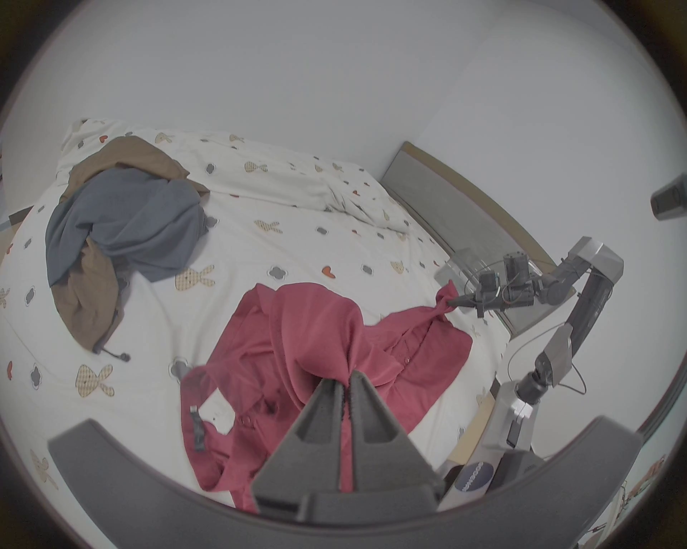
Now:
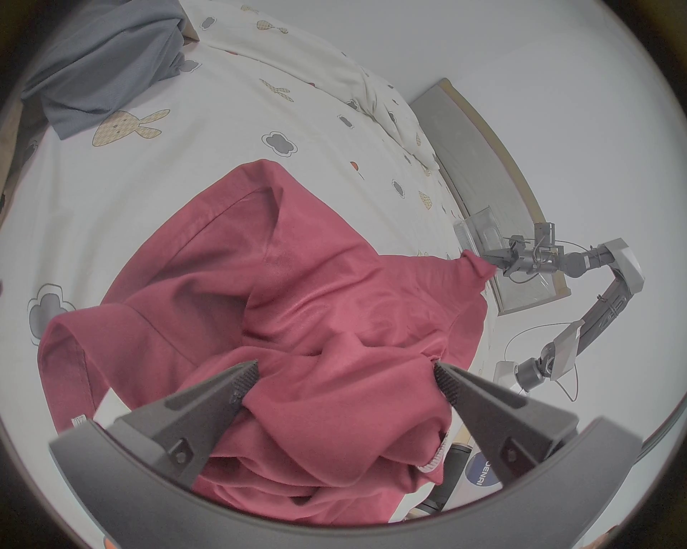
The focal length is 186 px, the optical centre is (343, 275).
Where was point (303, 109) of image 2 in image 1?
[289, 236]
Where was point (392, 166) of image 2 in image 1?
[362, 252]
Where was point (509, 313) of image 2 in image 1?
[521, 333]
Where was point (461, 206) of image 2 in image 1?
[448, 250]
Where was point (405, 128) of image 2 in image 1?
[372, 211]
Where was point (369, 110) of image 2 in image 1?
[341, 208]
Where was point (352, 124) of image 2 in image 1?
[327, 230]
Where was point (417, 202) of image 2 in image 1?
[387, 273]
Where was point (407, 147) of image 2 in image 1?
[379, 225]
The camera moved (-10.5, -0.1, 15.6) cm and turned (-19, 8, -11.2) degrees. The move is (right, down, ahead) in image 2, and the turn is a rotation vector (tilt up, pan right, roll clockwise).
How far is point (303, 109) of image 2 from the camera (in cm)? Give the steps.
Match in image 1: (289, 236)
Lens distortion: too large to triangulate
Depth ≈ 25.7 cm
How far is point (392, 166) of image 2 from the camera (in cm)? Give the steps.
Match in image 1: (362, 252)
Lens distortion: too large to triangulate
Depth ≈ 40.7 cm
